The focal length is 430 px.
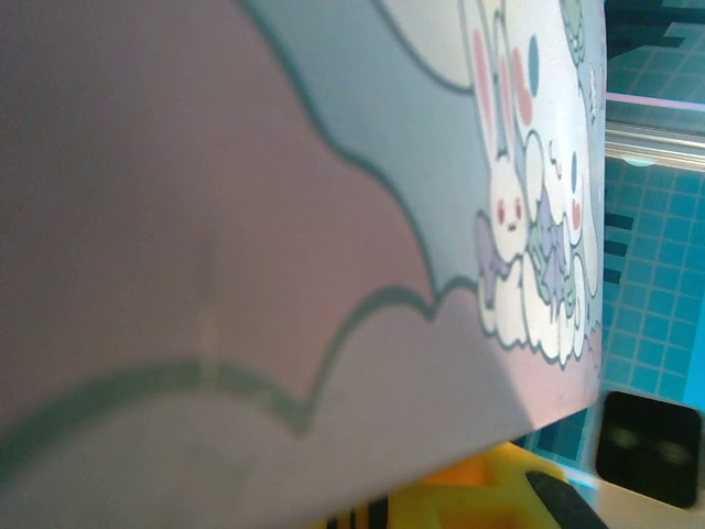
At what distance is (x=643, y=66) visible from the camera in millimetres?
534

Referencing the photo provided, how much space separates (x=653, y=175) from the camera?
0.650m

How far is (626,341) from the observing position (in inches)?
24.18

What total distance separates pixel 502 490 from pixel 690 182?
77.0cm

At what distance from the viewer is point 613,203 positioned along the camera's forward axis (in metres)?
0.658

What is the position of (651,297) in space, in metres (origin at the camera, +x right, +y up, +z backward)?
(0.436, -0.048, -0.618)

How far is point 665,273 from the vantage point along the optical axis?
2.032 ft

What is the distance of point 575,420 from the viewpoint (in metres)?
0.608

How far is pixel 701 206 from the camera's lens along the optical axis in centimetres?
62.5

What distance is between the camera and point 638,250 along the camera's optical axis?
635mm

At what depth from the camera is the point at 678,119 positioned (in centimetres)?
60.4

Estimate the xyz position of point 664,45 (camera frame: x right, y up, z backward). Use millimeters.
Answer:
(364, 254, -495)

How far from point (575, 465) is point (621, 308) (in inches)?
9.25

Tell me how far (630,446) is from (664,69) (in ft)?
1.762

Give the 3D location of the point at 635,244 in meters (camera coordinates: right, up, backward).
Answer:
(0.425, 0.030, -0.638)
